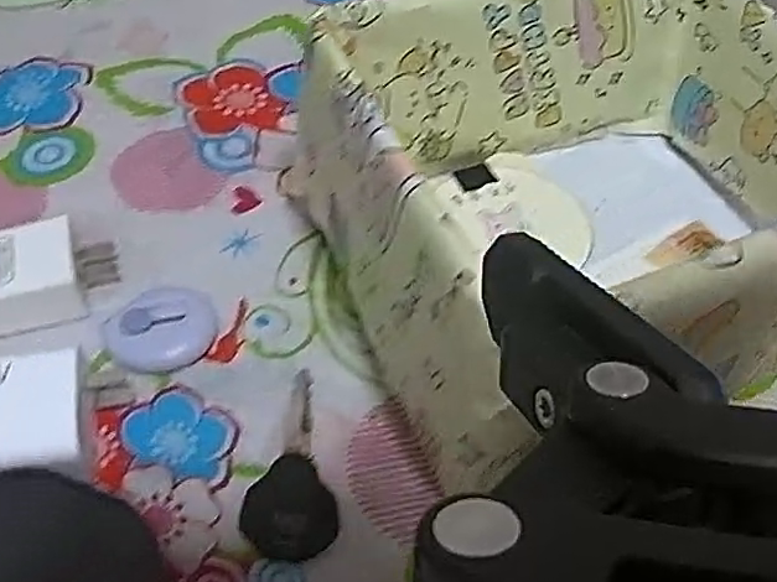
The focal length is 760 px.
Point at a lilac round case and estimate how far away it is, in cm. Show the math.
Position in the image: (161, 326)
Endpoints: (115, 362), (212, 300)
Size in pixels = sqrt((212 - 115)^2 + (362 - 300)^2) = 115 px
Physical size ≈ 4.4 cm
Depth = focal length * physical size / size in pixels = 760 * 4.4 / 115 = 29.1 cm
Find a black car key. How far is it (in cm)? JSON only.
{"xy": [289, 507], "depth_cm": 22.9}
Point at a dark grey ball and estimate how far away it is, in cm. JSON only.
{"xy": [56, 562], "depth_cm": 20.1}
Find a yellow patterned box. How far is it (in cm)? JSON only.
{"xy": [414, 280], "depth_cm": 20.1}
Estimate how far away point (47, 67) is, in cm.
45.0
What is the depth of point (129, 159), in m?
0.374
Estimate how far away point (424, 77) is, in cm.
29.4
